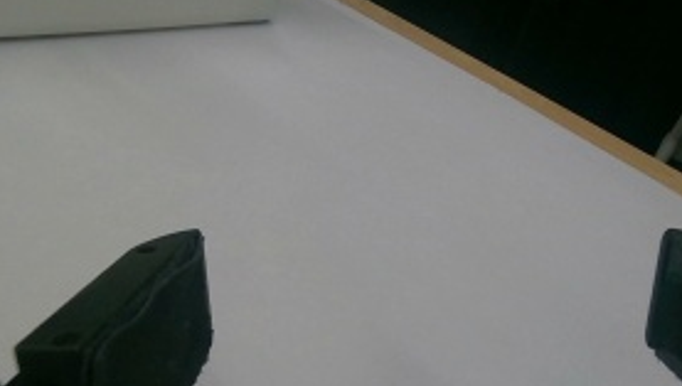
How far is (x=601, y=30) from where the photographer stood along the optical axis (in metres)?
1.507

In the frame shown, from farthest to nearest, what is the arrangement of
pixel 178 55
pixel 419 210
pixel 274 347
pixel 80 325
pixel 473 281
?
pixel 178 55, pixel 419 210, pixel 473 281, pixel 274 347, pixel 80 325

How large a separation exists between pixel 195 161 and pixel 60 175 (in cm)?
6.1

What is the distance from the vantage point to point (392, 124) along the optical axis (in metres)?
0.364

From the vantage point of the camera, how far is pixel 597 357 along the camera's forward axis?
0.226 m

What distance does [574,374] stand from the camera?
0.216 metres

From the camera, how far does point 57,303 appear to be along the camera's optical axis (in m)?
0.194

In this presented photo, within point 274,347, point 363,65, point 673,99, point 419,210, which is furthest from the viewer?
point 673,99

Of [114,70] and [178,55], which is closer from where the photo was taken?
[114,70]

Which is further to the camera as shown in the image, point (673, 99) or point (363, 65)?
point (673, 99)

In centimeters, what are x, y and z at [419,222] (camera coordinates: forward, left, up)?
(28.0, -4.2, -1.6)

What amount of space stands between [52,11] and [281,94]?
0.472ft

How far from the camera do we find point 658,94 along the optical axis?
1.506 m

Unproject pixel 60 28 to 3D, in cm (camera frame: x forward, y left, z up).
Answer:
(35.1, 17.4, 10.2)

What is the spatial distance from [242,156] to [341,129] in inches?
2.96

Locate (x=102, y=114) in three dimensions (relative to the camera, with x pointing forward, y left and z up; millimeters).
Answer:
(297, 126, 42)

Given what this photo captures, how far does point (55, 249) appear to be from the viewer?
21.4 cm

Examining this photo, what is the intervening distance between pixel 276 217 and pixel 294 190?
26 millimetres

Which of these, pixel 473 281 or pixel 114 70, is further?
pixel 114 70

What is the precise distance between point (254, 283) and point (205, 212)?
48 mm

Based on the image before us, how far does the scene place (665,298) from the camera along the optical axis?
8.5 cm

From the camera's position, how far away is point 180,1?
15.51 inches
